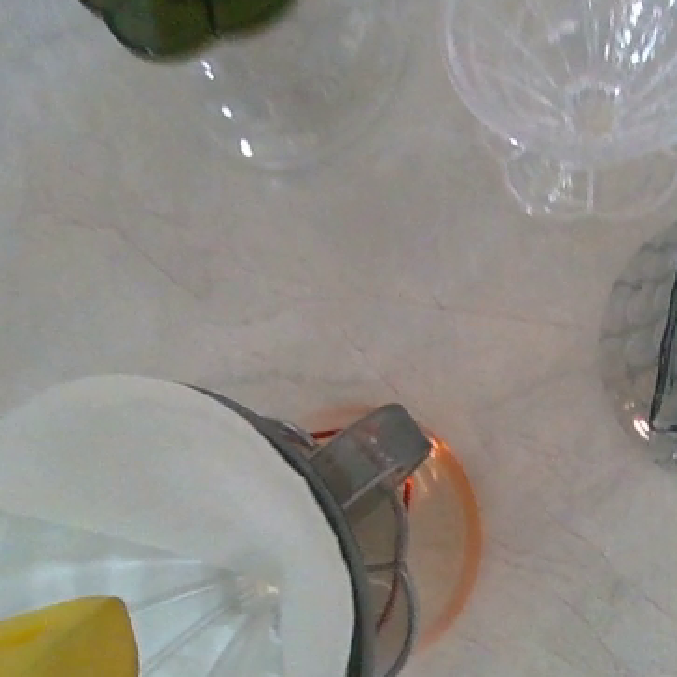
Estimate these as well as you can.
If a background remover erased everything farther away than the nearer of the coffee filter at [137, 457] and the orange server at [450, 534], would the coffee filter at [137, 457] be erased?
no

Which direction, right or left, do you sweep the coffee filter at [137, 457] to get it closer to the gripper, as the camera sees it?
right

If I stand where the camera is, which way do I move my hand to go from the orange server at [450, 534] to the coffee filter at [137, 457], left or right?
left

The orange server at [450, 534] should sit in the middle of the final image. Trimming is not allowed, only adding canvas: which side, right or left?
right

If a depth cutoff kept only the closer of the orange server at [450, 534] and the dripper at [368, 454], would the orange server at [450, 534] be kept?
no

